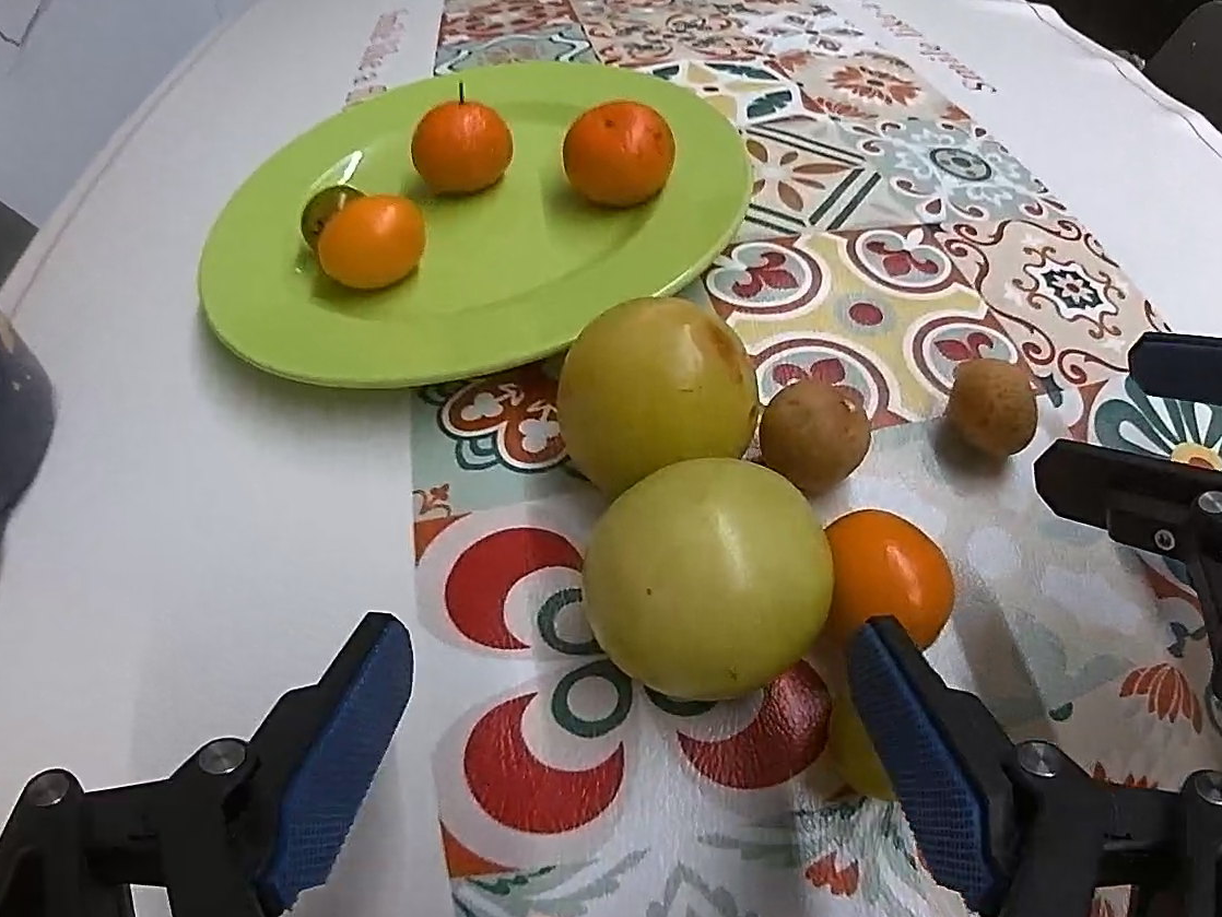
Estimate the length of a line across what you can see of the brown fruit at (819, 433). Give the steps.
Actual size ≈ 2.8 cm
Opposite edges: (771, 398), (860, 463)
Size in pixels = √((860 - 771)² + (463 - 398)²) = 110 px
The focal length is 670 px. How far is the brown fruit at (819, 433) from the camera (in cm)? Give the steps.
Depth = focal length × actual size / size in pixels = 670 × 2.8 / 110 = 17.1 cm
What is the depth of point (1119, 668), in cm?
13.7
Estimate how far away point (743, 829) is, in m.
0.126
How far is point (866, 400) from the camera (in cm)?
19.2
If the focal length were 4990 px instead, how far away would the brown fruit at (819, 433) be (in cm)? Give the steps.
Depth = focal length × actual size / size in pixels = 4990 × 2.8 / 110 = 127.0 cm
